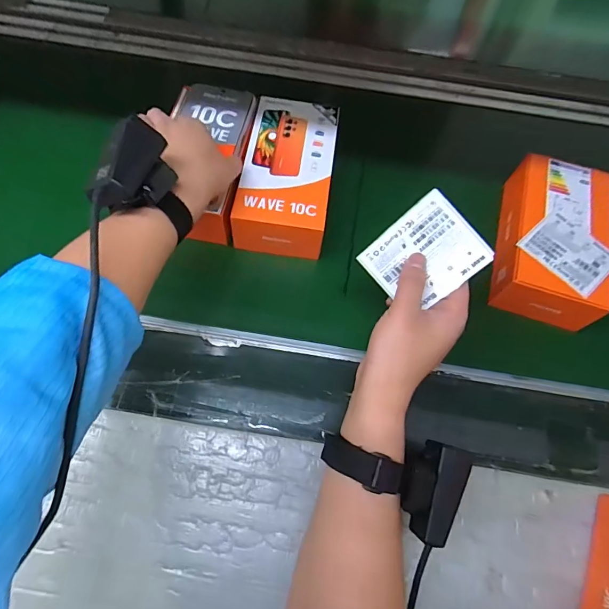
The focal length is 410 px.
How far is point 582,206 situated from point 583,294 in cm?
12.1

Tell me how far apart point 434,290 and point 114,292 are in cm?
24.2

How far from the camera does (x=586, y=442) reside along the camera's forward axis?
406 mm

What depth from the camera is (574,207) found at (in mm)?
465

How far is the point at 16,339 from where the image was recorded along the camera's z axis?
203 millimetres

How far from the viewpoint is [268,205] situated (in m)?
0.430

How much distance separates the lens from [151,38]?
60.8 cm

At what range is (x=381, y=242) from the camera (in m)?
0.348

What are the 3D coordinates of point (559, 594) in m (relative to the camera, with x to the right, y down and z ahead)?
(0.213, 0.243, 0.343)

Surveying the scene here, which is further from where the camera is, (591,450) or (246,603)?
(591,450)

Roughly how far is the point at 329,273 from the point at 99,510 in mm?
319

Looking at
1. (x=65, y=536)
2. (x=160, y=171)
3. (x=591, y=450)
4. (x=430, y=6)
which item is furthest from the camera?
(x=430, y=6)

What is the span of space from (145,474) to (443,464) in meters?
0.252

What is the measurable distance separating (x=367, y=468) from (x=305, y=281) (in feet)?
0.774

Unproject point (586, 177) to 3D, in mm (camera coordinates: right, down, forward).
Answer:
(332, -150, 487)

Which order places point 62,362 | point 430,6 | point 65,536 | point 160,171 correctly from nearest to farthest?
point 62,362 → point 160,171 → point 65,536 → point 430,6

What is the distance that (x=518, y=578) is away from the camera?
1.138 ft

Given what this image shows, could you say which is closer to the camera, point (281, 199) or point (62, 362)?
point (62, 362)

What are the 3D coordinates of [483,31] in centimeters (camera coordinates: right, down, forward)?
(97.8, -149.5, 225.7)

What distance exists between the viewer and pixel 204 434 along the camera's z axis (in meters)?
0.373

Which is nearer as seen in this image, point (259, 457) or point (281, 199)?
point (259, 457)

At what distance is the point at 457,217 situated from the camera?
32.8 centimetres

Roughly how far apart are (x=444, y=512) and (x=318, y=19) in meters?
2.406
